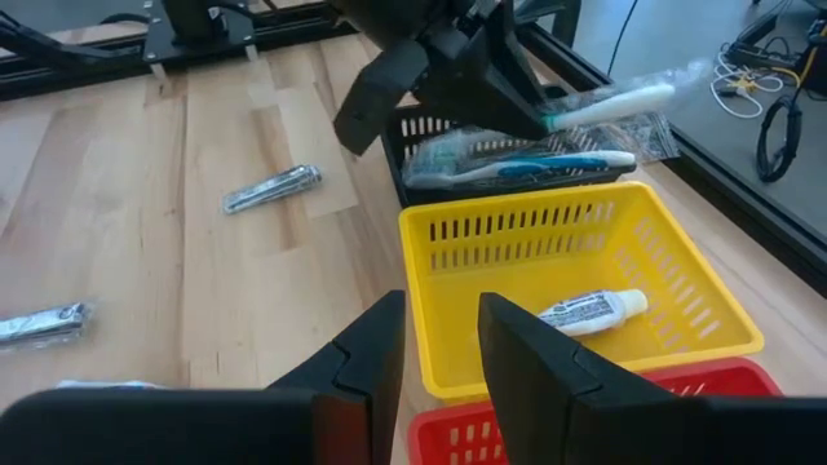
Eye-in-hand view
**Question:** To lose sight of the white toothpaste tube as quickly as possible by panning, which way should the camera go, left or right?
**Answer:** Left.

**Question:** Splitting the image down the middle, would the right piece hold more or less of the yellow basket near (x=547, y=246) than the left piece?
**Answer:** More.

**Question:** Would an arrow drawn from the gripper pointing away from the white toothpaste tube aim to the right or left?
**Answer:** Left.

